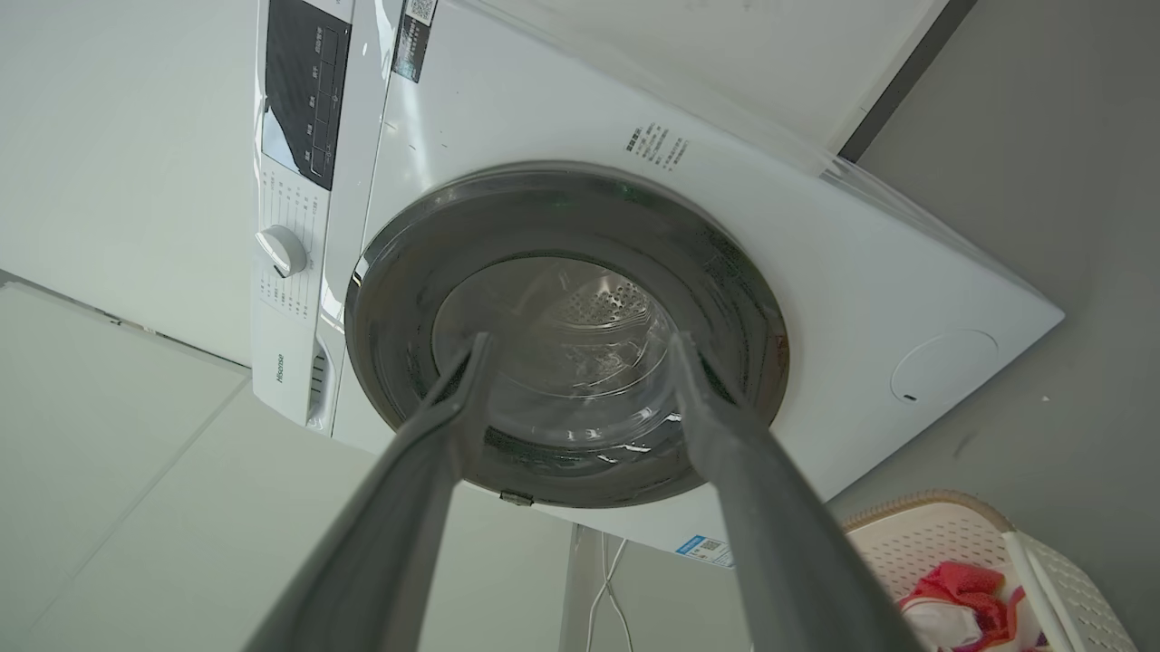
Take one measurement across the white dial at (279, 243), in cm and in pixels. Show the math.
Actual span ≈ 5.2 cm
Endpoints: (271, 226), (294, 272)
Apparent span = √((294 − 271)² + (272 − 226)²) = 51 px
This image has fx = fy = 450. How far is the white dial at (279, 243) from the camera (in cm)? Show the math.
Distance from the camera = focal length × actual span / apparent span = 450 × 5.2 / 51 = 45.9 cm
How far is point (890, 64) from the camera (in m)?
0.807
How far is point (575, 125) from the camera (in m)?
0.379
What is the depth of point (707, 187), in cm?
39.7
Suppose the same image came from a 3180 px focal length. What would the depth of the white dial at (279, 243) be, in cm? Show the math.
Distance from the camera = focal length × actual span / apparent span = 3180 × 5.2 / 51 = 324.2 cm
